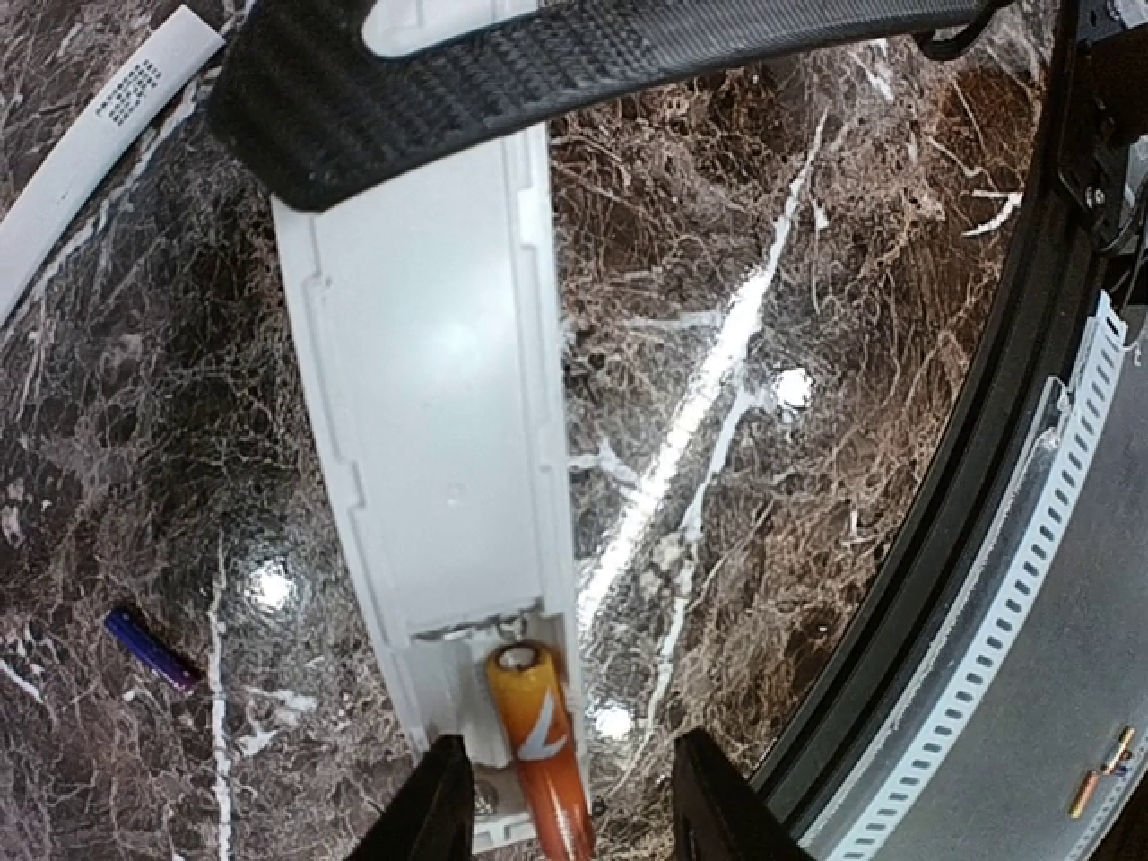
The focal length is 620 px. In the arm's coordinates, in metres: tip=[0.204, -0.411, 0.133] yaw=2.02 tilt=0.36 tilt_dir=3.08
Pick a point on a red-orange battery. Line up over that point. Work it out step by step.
Red-orange battery: pixel (524, 668)
Where the gripper would land: (573, 759)
Gap right in the picture ≈ -0.008 m
Gap up in the picture ≈ 0.020 m
Picture right, in the arm's axes = (cos(yaw), sin(yaw)) = (cos(2.02), sin(2.02)) = (-0.434, 0.901)
Picture up, in the arm's axes = (-sin(yaw), cos(yaw)) = (-0.901, -0.434)
Move = gap right * picture right + gap up * picture up = -0.008 * (-0.434, 0.901) + 0.020 * (-0.901, -0.434) = (-0.015, -0.016) m
New position = tip + move = (0.204, -0.411) + (-0.015, -0.016) = (0.189, -0.427) m
Length of the move = sqrt((-0.015)^2 + (-0.016)^2) = 0.022 m
Lined up already (within 0.02 m)? 0.022 >= 0.02, so no
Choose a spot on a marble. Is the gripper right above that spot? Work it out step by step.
Marble: pixel (782, 232)
Where the gripper would land: (573, 759)
Gap right in the picture ≈ 0.105 m
Gap up in the picture ≈ 0.115 m
Picture right, in the arm's axes = (cos(yaw), sin(yaw)) = (cos(2.02), sin(2.02)) = (-0.434, 0.901)
Picture up, in the arm's axes = (-sin(yaw), cos(yaw)) = (-0.901, -0.434)
Move = gap right * picture right + gap up * picture up = 0.105 * (-0.434, 0.901) + 0.115 * (-0.901, -0.434) = (-0.149, 0.045) m
New position = tip + move = (0.204, -0.411) + (-0.149, 0.045) = (0.055, -0.366) m
Length of the move = sqrt((-0.149)^2 + 0.045^2) = 0.156 m
Lined up (within 0.02 m)? 0.156 >= 0.02, so no
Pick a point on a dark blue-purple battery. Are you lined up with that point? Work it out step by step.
Dark blue-purple battery: pixel (121, 623)
Where the gripper would land: (573, 759)
Gap right in the picture ≈ -0.146 m
Gap up in the picture ≈ -0.021 m, ignoring height (the point only appears above the landing spot because of the viewpoint)
Picture right, in the arm's axes = (cos(yaw), sin(yaw)) = (cos(2.02), sin(2.02)) = (-0.434, 0.901)
Picture up, in the arm's axes = (-sin(yaw), cos(yaw)) = (-0.901, -0.434)
Move = gap right * picture right + gap up * picture up = -0.146 * (-0.434, 0.901) + (-0.021) * (-0.901, -0.434) = (0.082, -0.122) m
New position = tip + move = (0.204, -0.411) + (0.082, -0.122) = (0.286, -0.533) m
Length of the move = sqrt(0.082^2 + (-0.122)^2) = 0.147 m
Lined up (within 0.02 m)? 0.147 >= 0.02, so no
